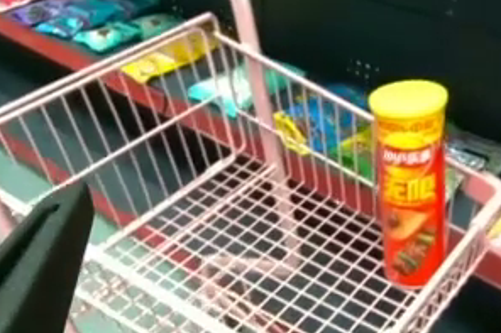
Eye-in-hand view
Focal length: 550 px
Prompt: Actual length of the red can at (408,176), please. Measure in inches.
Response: 8.5 inches

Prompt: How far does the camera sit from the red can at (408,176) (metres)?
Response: 0.515 metres

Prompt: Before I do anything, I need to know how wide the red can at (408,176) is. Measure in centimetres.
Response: 6.3 centimetres

